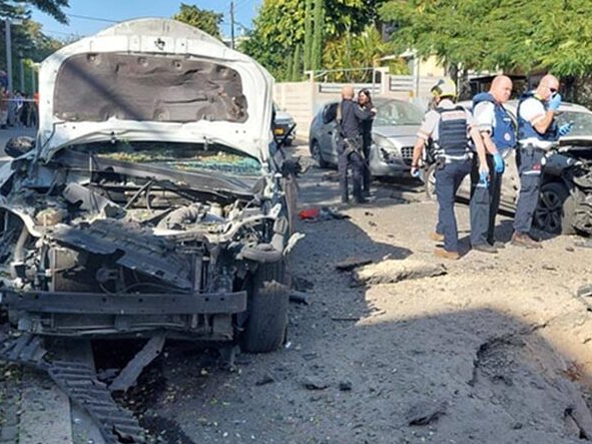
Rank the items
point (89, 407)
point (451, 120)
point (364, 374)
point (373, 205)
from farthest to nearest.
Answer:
point (373, 205), point (451, 120), point (364, 374), point (89, 407)

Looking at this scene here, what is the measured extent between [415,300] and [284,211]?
65.8 inches

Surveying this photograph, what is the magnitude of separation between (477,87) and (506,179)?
1108cm

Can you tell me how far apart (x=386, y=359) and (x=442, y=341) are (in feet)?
1.86

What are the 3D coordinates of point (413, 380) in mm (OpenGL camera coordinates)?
(735, -990, -4459)

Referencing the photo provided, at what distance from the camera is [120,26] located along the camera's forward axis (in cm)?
600

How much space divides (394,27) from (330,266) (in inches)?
924

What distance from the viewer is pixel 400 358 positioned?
480 cm

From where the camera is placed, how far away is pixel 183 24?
6.27 meters

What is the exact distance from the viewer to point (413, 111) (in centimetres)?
1414

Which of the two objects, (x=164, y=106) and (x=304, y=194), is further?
(x=304, y=194)

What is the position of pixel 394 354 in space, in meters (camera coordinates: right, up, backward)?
(0.67, -0.90, -4.87)

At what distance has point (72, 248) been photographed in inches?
156

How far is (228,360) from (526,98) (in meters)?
4.84

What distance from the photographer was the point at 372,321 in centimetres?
558

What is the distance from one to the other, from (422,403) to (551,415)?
920mm

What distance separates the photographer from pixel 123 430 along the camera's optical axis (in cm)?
363

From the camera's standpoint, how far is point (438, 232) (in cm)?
804

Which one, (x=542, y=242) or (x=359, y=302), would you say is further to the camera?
(x=542, y=242)

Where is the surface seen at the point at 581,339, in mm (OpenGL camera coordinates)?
(2312, -955, -5731)

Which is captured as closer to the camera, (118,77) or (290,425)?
(290,425)

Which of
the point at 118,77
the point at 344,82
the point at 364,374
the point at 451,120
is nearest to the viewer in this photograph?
the point at 364,374

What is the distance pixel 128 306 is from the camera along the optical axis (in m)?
4.02
